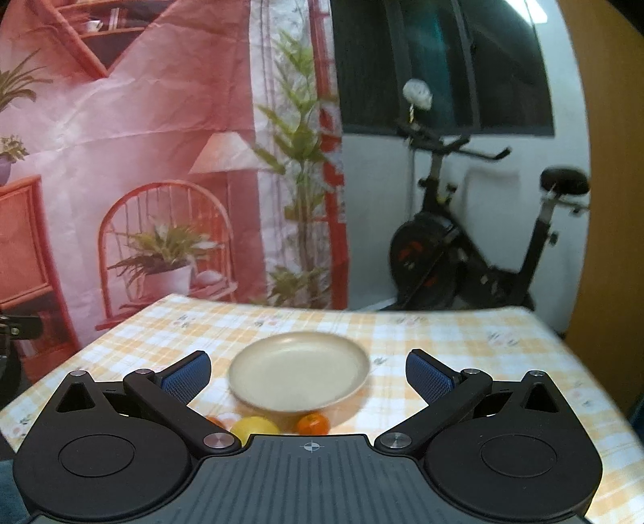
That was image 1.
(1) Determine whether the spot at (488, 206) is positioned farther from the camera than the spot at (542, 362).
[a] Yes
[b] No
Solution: a
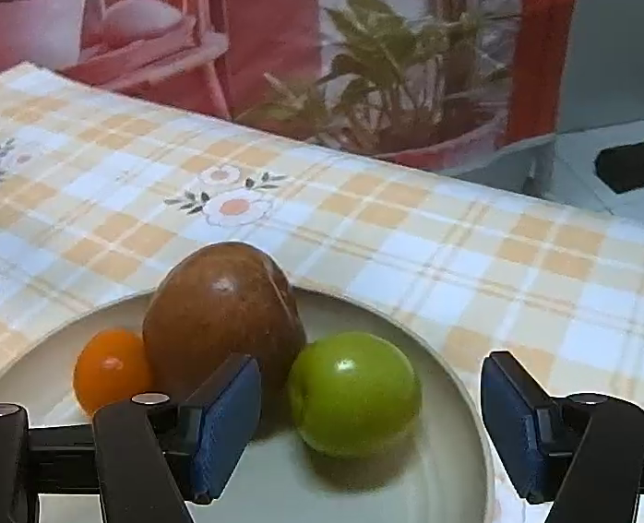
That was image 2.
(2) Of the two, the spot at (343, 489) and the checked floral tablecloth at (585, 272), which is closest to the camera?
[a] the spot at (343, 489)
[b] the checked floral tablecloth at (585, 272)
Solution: a
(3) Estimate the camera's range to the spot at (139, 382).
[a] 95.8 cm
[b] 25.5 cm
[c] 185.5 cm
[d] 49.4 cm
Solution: b
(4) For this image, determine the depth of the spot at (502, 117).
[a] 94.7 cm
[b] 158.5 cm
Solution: a
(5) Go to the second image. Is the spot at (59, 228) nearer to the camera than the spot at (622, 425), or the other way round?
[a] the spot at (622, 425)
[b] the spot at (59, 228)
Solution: a
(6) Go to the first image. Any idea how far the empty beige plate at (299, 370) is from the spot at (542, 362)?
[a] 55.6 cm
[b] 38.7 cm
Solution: b
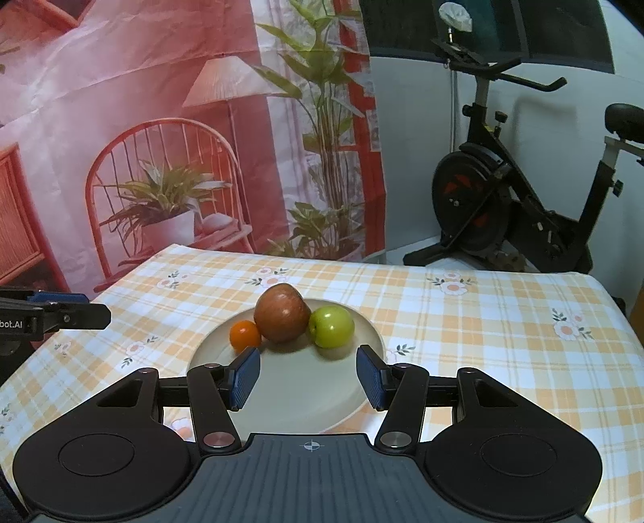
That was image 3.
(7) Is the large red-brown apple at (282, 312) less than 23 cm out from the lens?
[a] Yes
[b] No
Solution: b
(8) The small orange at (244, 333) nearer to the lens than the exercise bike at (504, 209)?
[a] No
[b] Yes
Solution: b
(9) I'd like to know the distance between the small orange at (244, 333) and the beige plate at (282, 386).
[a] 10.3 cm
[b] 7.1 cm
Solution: b
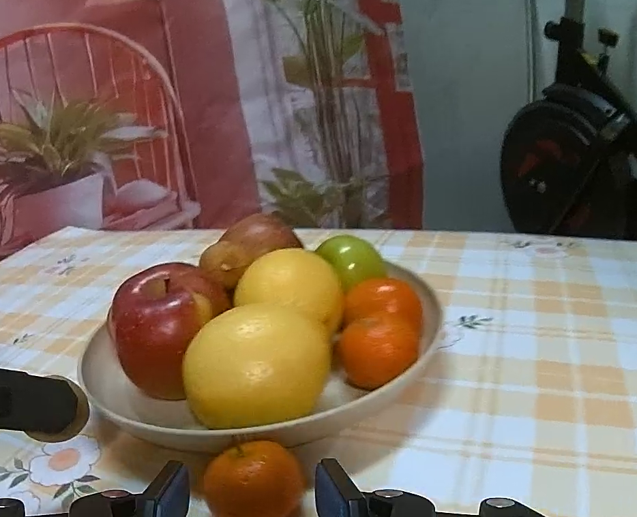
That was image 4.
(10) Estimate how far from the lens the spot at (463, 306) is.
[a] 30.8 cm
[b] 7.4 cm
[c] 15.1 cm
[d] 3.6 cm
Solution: a
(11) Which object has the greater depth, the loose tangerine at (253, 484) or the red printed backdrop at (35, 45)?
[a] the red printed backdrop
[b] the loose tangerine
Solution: a
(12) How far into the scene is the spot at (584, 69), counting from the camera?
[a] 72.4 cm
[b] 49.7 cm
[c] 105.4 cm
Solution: c
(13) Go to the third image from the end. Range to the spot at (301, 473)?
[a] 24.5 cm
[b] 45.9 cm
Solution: a
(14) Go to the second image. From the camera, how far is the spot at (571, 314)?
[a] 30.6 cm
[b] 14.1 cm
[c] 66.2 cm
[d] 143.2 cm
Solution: a
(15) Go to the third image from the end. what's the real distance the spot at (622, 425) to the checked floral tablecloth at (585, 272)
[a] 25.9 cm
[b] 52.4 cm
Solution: a
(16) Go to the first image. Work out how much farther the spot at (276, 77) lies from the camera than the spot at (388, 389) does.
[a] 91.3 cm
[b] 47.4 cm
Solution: b
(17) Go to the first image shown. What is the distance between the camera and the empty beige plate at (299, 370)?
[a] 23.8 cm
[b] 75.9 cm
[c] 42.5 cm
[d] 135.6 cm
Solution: c
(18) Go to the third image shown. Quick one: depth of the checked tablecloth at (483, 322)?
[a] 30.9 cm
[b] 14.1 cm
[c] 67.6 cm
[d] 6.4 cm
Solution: a
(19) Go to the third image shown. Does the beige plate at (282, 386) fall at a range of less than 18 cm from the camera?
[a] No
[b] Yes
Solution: a
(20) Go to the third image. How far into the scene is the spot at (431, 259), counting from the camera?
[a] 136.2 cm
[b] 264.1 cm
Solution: a
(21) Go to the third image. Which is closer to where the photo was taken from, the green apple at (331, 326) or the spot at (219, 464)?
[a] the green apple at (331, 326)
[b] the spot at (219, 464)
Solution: b
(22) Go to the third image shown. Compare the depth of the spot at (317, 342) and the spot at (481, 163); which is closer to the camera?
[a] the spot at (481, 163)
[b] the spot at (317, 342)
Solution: b
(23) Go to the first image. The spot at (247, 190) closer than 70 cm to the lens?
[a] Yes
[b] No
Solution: b
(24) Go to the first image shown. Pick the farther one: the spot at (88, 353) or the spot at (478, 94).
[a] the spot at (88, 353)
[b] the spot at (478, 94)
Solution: b
